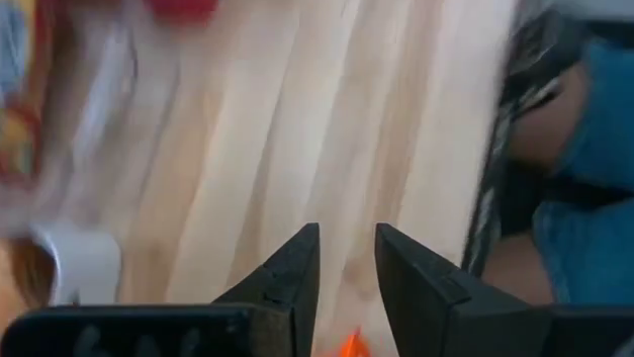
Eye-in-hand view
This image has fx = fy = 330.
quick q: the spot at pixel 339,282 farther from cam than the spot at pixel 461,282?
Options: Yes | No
Yes
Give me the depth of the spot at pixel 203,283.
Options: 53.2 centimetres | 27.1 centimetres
27.1 centimetres
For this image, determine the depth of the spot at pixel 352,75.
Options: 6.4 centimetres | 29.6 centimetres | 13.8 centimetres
29.6 centimetres
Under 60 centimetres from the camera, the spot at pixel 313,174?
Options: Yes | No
Yes
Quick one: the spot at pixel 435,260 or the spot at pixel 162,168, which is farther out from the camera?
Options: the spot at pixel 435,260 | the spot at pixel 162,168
the spot at pixel 162,168
